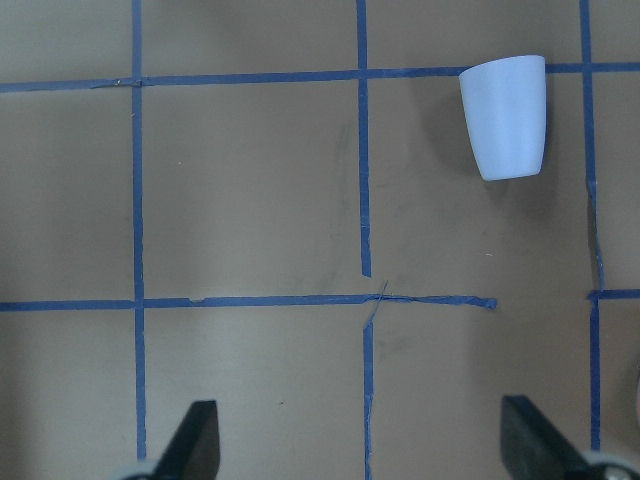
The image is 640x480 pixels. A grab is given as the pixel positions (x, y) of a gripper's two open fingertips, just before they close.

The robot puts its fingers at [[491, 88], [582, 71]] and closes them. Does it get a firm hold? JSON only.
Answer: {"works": false, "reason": "finger_hits_object"}

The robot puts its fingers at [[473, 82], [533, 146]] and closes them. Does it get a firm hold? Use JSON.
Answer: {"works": false, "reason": "too_narrow"}

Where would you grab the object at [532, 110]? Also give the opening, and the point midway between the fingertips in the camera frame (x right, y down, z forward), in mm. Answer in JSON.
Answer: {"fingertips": [[460, 132], [550, 114]], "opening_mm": 90, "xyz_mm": [180, -116, 453]}

